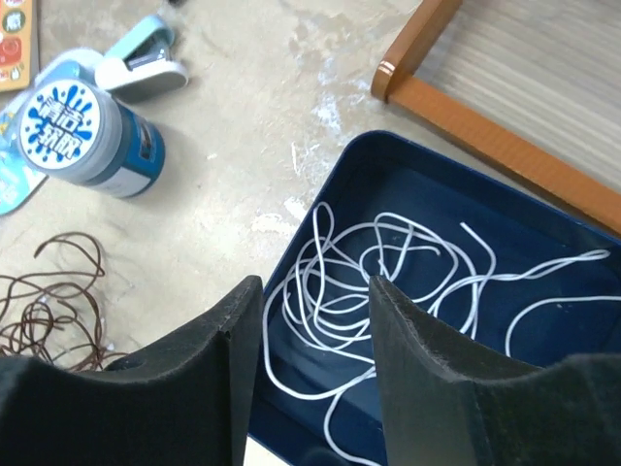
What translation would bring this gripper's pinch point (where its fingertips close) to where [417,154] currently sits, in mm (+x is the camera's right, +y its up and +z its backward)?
(59, 62, -90)

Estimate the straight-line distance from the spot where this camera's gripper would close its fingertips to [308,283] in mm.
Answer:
126

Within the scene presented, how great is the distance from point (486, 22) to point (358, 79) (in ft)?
0.308

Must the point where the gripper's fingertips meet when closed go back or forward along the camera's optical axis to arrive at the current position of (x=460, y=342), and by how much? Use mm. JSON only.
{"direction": "back", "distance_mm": 64}

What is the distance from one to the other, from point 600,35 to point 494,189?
0.143m

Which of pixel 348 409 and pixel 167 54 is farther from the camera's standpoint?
pixel 167 54

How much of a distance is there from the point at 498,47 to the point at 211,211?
230 millimetres

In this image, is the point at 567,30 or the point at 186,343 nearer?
the point at 186,343

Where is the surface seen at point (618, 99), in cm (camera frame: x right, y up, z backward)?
(19.5, 8.4, -26.1)

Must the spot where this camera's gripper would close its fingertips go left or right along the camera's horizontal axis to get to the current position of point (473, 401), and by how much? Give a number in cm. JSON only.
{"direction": "right", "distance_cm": 1.7}

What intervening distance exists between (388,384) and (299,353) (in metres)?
0.184

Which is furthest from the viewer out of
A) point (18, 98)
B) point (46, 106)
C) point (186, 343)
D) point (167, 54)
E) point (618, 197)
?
point (18, 98)

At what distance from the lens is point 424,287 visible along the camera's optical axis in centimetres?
27.0

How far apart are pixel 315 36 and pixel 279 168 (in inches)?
4.04

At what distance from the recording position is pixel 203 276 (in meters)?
0.307

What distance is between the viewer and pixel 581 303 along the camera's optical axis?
24.9cm

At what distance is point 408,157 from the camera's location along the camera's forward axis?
25.5cm

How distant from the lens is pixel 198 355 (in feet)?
0.254

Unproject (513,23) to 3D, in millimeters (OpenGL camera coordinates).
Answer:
(137, 141, -282)

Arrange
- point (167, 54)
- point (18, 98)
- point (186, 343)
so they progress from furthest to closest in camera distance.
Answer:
point (18, 98) → point (167, 54) → point (186, 343)

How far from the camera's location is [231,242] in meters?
0.306

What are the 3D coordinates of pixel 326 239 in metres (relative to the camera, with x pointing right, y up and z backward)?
(0.010, -0.004, -0.269)

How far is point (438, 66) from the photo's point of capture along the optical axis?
288 mm

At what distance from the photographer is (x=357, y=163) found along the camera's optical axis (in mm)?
269

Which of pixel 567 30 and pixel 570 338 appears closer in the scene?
pixel 570 338

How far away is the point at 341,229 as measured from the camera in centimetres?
28.6

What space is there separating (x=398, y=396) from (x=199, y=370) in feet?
0.146
